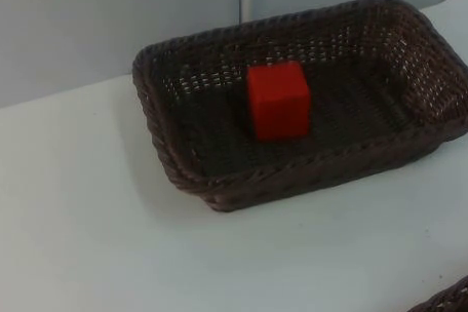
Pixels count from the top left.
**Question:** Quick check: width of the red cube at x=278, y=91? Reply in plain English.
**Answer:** Width-wise, the red cube at x=278, y=91 comes in at 5.3 centimeters.

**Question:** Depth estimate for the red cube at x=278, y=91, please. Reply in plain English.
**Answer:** The red cube at x=278, y=91 is at a depth of 56.5 centimeters.

